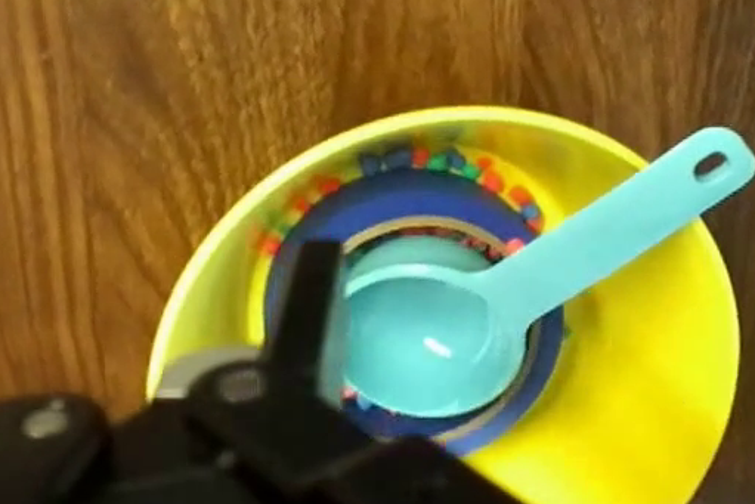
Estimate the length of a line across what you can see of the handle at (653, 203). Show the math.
Real size ≈ 8.7 cm
Opposite edges: (490, 308), (745, 144)
Size in the image = √((745 - 490)² + (308 - 144)²) = 303 px
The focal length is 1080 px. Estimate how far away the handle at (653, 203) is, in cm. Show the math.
Distance from the camera = focal length · real size / size in the image = 1080 · 8.7 / 303 = 31.0 cm
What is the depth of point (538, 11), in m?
0.357
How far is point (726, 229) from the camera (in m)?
0.397
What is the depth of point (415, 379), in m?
0.348
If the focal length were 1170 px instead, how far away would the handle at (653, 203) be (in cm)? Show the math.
Distance from the camera = focal length · real size / size in the image = 1170 · 8.7 / 303 = 33.6 cm
